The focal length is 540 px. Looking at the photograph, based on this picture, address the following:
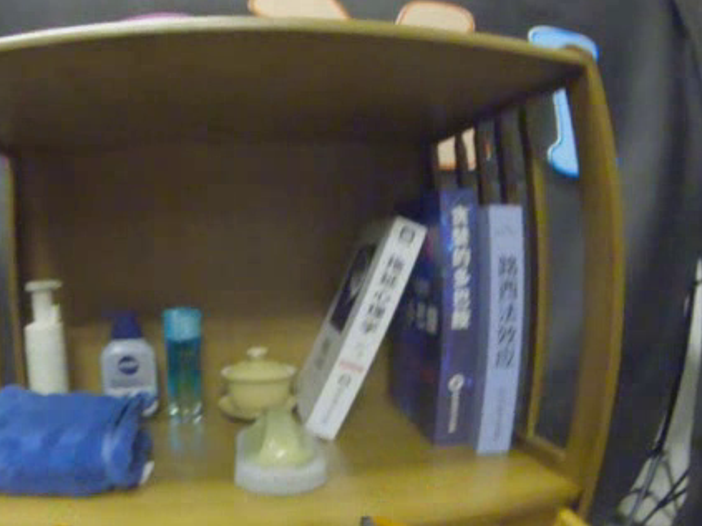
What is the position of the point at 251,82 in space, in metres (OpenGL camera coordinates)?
(-0.075, 0.175, -0.427)

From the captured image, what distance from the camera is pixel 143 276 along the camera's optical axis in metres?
0.620

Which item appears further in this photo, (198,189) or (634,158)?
(634,158)

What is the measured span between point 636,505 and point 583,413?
1034 mm

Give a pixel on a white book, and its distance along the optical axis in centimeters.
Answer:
[362, 327], 51.7 centimeters

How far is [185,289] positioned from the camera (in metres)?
0.633

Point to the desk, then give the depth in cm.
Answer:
(424, 473), 42.4 cm

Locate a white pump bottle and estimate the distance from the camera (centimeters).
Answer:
(45, 339), 51.0 centimeters

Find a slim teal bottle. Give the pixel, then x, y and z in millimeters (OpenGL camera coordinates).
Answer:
(183, 362), at (-177, -121, -551)

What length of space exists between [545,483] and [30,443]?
40.9cm

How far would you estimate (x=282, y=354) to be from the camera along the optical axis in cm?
66.1

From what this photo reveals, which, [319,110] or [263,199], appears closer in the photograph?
[319,110]

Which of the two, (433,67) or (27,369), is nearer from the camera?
(433,67)

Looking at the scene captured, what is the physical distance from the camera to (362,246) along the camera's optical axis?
0.645m

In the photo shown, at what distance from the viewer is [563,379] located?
33.24 inches

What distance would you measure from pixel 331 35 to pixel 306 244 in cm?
36.8

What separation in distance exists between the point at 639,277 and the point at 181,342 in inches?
30.89

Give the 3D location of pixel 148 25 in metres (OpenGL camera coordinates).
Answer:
(-0.119, 0.181, -0.305)

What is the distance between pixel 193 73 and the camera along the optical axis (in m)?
0.390

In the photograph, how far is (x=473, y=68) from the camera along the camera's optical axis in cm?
41.0

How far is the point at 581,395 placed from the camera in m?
0.401

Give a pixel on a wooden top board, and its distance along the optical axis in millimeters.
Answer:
[224,75], 401 millimeters

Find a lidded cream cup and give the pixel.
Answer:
(258, 380)
